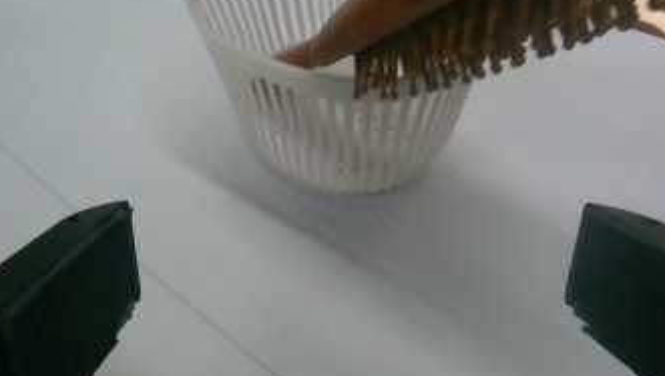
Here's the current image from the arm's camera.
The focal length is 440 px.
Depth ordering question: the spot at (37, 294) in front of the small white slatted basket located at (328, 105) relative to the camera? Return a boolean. true
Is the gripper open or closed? The gripper is open, with its two dark fingers wide apart.
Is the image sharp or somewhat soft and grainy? The image is somewhat soft and grainy.
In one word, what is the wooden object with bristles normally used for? Brushing
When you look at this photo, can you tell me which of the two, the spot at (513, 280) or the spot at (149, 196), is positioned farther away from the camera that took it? the spot at (149, 196)
